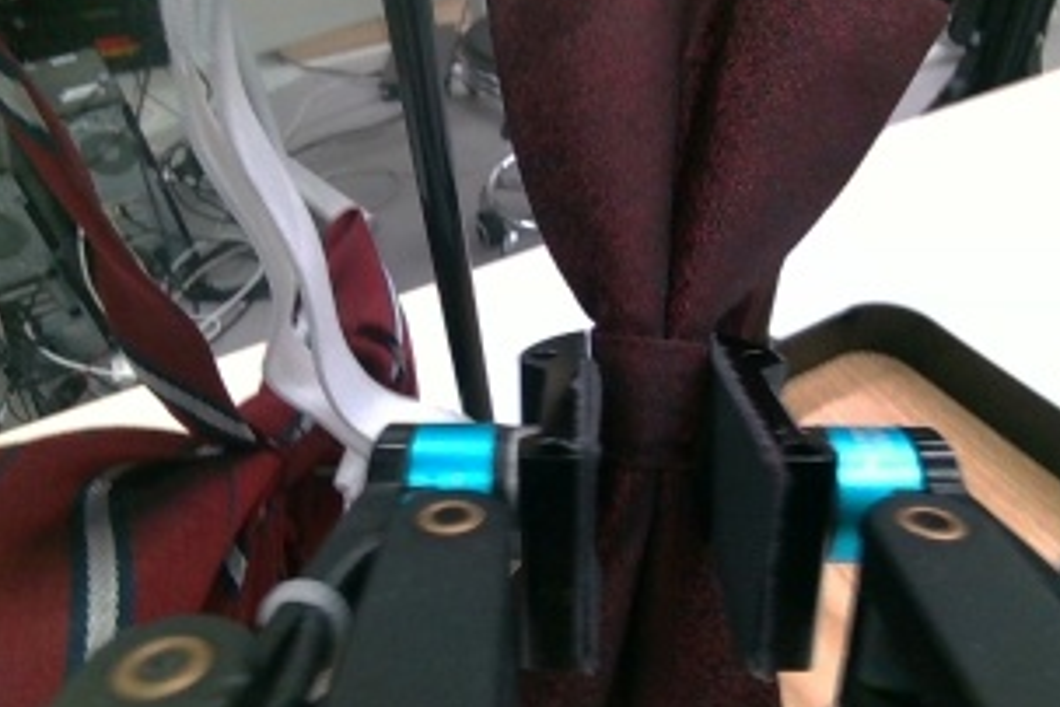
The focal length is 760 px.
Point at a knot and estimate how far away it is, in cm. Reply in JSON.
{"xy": [655, 369], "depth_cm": 8.2}
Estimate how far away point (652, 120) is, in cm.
8.3
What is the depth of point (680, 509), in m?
0.085
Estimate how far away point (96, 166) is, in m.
1.287
